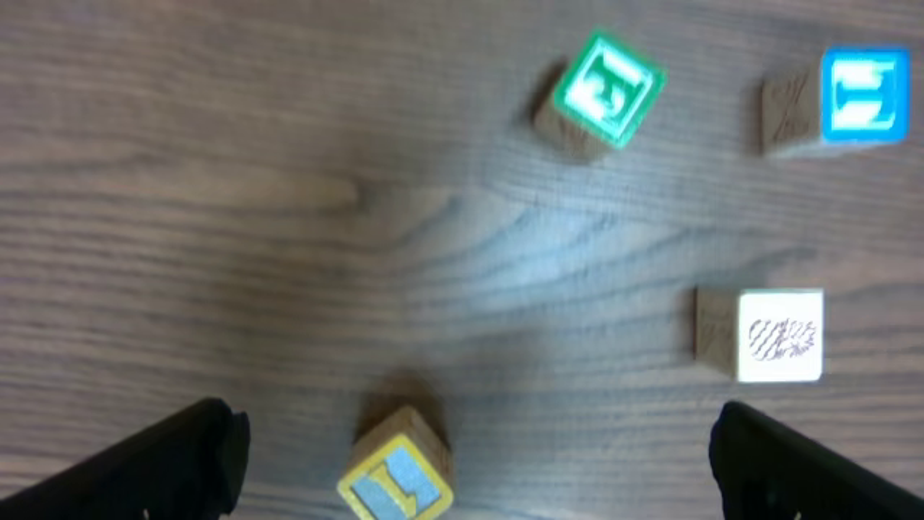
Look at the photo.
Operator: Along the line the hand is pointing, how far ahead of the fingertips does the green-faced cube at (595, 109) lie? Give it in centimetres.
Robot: approx. 9.1 cm
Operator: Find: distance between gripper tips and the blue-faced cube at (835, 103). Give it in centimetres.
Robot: approx. 16.8 cm
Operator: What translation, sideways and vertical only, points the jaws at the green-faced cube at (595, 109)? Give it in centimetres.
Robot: 4.4 cm right / 4.9 cm up
